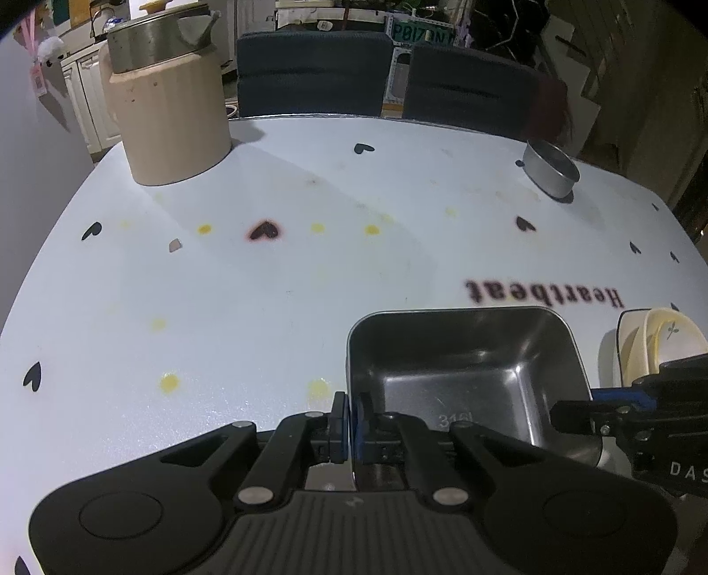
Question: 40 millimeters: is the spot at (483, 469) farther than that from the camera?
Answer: yes

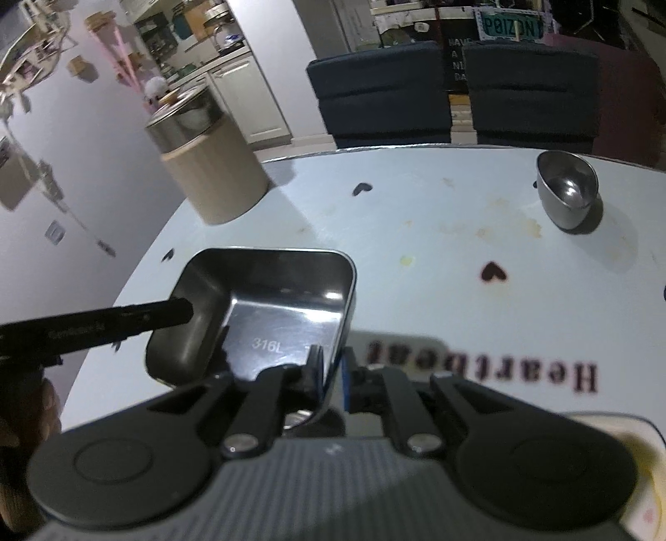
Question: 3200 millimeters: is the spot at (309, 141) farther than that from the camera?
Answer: no

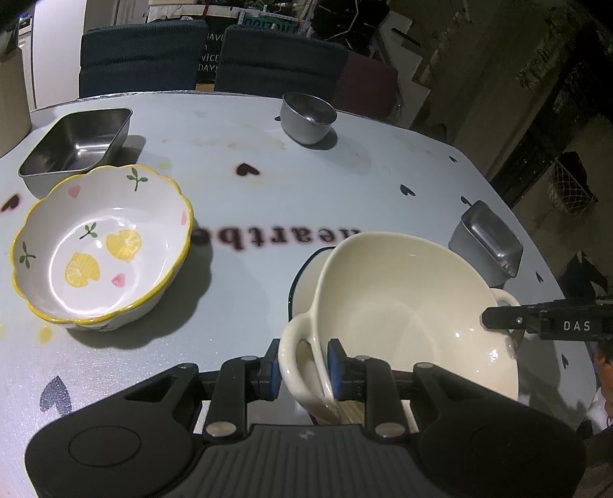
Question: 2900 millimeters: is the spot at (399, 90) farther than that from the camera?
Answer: no

